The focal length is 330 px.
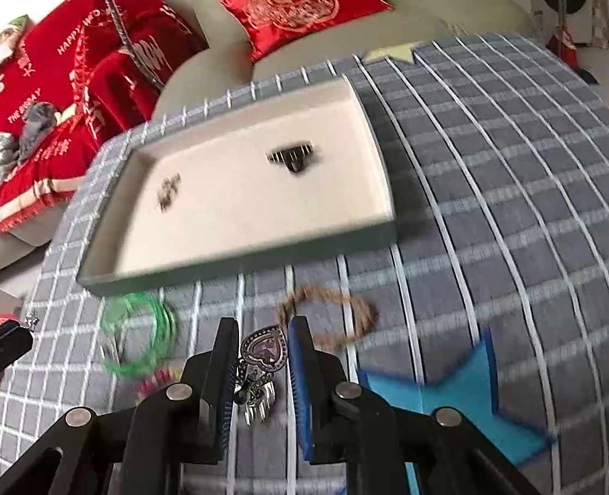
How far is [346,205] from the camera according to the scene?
0.266m

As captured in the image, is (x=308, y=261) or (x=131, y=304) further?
(x=131, y=304)

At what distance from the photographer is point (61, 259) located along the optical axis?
14.01 inches

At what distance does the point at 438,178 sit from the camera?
0.839ft

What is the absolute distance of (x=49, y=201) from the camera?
0.972 metres

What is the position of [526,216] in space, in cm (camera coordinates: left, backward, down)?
(-17.0, -21.2, -2.2)

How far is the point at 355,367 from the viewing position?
19.4 centimetres

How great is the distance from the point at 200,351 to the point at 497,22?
2.779 ft

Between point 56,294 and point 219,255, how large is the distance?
10.44 inches

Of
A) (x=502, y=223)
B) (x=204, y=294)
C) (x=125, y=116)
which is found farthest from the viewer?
(x=125, y=116)

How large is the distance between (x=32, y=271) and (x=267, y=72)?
5.299 ft

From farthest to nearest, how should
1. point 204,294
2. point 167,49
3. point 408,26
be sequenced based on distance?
point 167,49, point 408,26, point 204,294

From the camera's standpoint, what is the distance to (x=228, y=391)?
0.254 ft

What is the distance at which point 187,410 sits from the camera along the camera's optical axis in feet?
0.221

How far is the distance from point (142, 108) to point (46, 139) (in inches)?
26.45

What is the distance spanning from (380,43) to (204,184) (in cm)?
53.7

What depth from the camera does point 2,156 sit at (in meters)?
1.073

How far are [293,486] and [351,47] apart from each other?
29.65 inches

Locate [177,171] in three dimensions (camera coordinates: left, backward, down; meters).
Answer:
(0.151, -0.370, -0.091)

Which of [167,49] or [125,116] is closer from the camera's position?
[125,116]

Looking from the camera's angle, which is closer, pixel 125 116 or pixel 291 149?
pixel 291 149

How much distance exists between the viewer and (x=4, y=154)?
42.56 inches

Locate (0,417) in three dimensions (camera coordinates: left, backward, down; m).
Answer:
(0.355, -0.232, 0.211)
